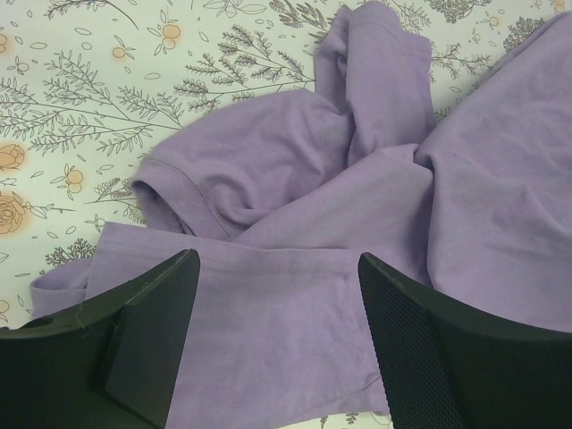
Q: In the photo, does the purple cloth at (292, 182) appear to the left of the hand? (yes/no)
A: no
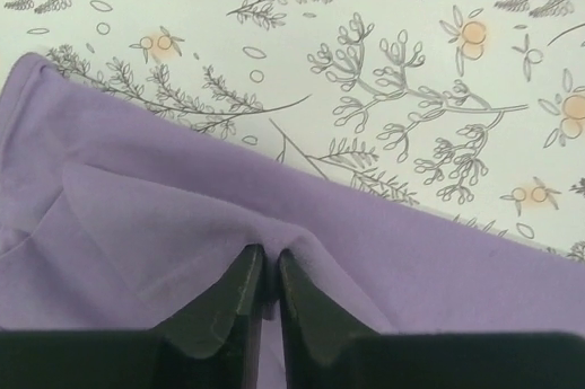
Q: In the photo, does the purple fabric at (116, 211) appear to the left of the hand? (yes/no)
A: yes
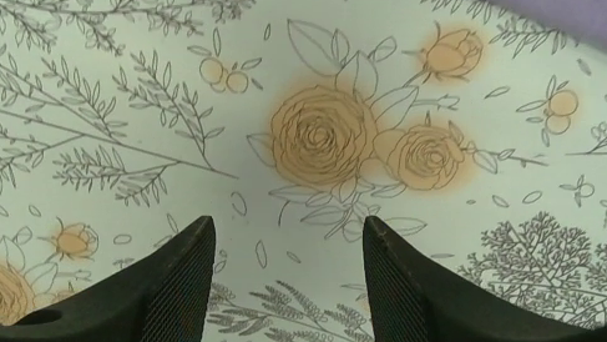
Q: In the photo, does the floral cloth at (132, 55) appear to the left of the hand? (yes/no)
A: yes
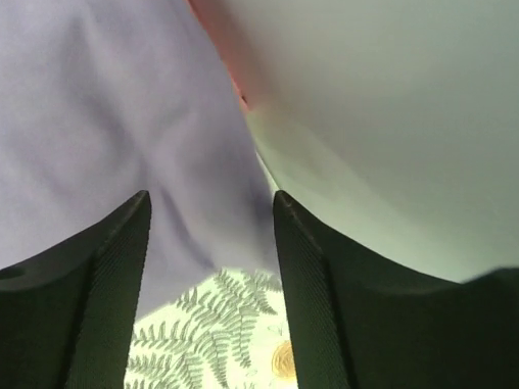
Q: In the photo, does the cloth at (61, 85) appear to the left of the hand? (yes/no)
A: yes
